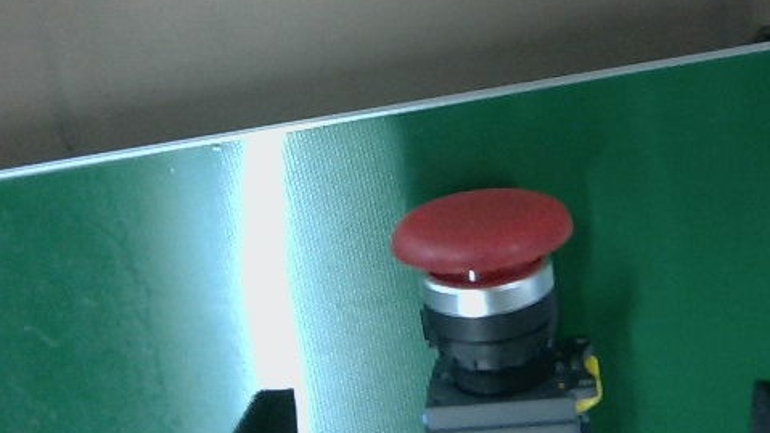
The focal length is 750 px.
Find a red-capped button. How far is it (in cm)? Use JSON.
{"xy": [487, 235], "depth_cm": 16.1}
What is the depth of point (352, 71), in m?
0.25
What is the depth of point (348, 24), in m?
0.25
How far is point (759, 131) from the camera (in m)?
0.17
